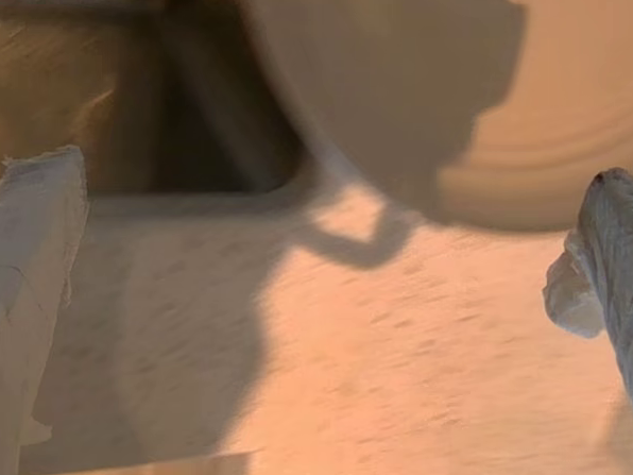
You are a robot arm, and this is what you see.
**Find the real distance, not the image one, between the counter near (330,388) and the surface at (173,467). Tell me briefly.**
About 6.4 cm.

